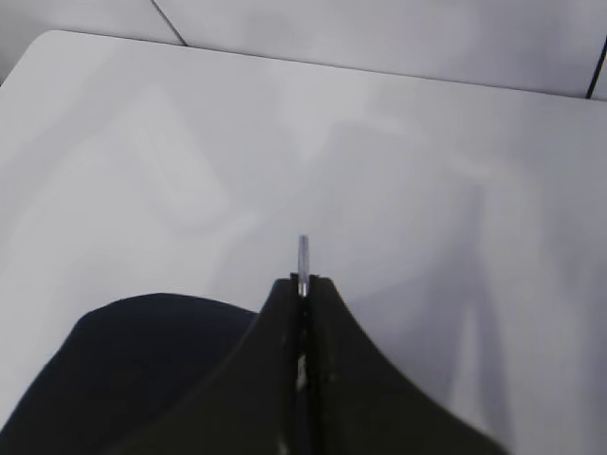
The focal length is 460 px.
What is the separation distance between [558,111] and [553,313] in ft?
0.501

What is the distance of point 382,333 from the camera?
1.078 feet

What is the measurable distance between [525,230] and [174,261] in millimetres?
284

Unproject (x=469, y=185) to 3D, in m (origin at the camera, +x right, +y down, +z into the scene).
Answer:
(0.123, -0.019, 0.352)

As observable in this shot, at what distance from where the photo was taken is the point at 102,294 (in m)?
0.423

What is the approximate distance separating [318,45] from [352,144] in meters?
0.104

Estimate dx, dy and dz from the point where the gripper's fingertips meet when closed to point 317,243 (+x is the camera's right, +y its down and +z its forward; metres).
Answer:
(0.011, 0.001, 0.252)

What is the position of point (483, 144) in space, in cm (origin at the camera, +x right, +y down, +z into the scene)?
(13.7, -5.1, 36.1)

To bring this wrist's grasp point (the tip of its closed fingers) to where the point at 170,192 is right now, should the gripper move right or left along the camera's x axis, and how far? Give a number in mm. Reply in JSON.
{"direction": "left", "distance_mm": 128}

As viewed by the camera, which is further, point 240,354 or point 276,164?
point 276,164

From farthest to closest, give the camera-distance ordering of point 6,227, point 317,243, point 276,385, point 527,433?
point 6,227
point 317,243
point 527,433
point 276,385

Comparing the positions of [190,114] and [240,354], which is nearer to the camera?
[240,354]

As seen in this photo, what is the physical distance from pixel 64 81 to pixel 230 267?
1.179ft

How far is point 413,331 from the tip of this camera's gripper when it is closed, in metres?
0.223

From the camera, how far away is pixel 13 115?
0.579 m

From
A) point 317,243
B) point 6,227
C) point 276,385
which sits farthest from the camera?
point 6,227

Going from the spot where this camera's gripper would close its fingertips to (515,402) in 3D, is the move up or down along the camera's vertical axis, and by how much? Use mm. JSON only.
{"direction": "down", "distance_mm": 93}

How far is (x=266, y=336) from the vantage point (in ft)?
0.287

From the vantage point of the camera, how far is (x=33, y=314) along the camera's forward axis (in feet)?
1.444

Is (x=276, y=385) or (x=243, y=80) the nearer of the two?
(x=276, y=385)

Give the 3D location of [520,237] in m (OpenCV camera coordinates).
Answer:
(0.149, 0.019, 0.325)

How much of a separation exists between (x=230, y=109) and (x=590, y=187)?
0.316 metres

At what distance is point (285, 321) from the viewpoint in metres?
0.093

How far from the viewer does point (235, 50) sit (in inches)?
19.53

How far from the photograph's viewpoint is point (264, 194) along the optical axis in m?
0.409

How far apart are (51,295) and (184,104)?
0.741 feet

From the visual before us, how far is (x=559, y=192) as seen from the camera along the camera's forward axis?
0.328 meters
